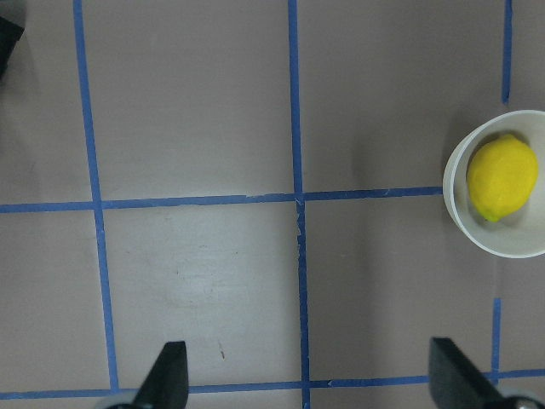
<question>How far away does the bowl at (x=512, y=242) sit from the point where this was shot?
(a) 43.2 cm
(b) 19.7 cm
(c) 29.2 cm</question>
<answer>a</answer>
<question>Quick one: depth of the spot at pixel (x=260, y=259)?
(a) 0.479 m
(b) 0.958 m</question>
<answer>a</answer>
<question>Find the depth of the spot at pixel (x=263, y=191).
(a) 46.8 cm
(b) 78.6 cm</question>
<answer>a</answer>
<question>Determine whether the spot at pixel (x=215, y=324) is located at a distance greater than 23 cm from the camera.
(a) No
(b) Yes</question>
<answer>b</answer>
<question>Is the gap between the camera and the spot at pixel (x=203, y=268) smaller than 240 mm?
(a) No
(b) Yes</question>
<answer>a</answer>
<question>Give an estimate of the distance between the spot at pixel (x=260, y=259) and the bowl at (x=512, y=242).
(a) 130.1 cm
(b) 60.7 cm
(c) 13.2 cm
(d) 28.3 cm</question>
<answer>d</answer>
